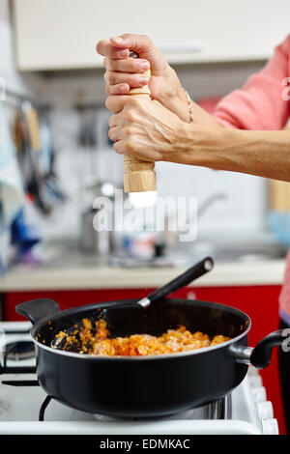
Operator: Let's figure out how wide the wooden pepper grinder at 136,167 is. Tell me briefly.
Robot: Close to 4.3 centimeters.
Operator: The pan rim at 144,356 is bigger or the wooden pepper grinder at 136,167 is bigger? Tell me briefly.
Robot: the pan rim
Operator: Tell me the distance between the camera and the pan rim at 144,356. Tell me briefly.
Robot: Approximately 95.4 centimeters.
